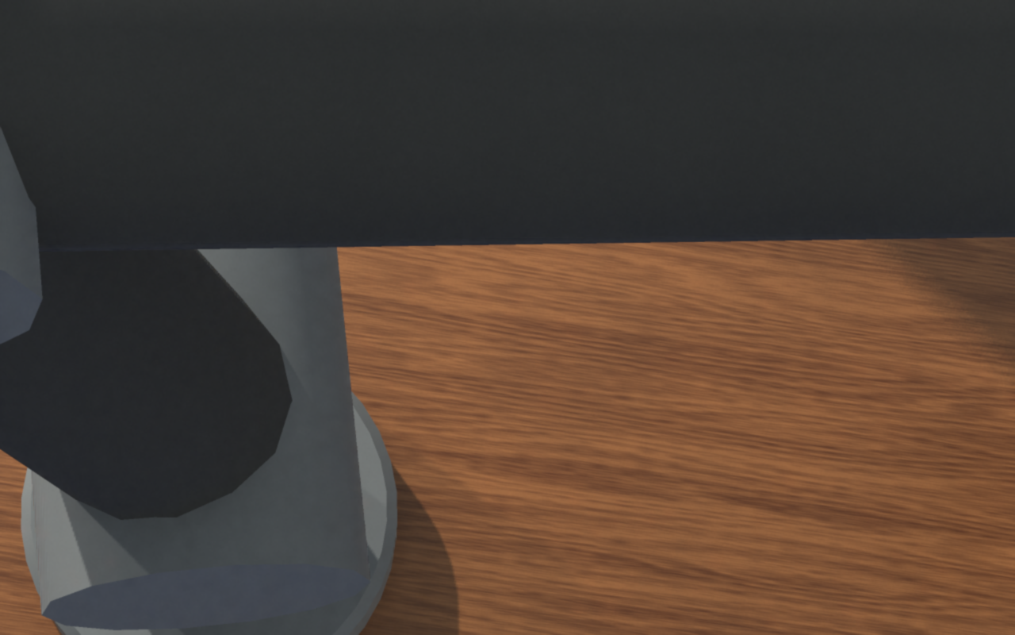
In this picture, how far from the camera is the spot at (55, 600)?
1. 45.3 cm
2. 66.9 cm
3. 30.7 cm
4. 98.8 cm
-> 4
Am I right that the spot at (590, 208) is closer to the camera than the spot at (569, 609), or not?
1. No
2. Yes
-> 2
What distance separates the spot at (590, 208) from the spot at (55, 600)?
1. 34.7 cm
2. 67.2 cm
-> 1
Guess how far the spot at (289, 617) is from the lens.
1. 114.9 cm
2. 54.4 cm
3. 242.9 cm
-> 1
How far does the spot at (22, 552) lie from the point of view of this shot?
1. 118.6 cm
2. 438.8 cm
3. 228.1 cm
-> 1
Give me the range from the camera to the spot at (457, 312).
1. 211.9 cm
2. 122.0 cm
-> 2
